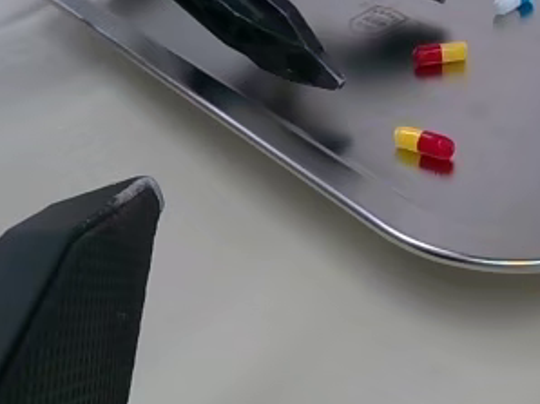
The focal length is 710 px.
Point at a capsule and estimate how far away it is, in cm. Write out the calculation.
Pixel: (423, 142)
Edge pixels: (396, 135), (454, 150)
Size in pixels = √((454 − 396)² + (150 − 135)²) = 60 px
Physical size ≈ 1.9 cm
Distance = focal length × physical size ÷ size in pixels = 710 × 1.9 ÷ 60 = 22.5 cm
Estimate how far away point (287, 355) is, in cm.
17.0
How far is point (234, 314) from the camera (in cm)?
18.2
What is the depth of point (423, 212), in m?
0.17
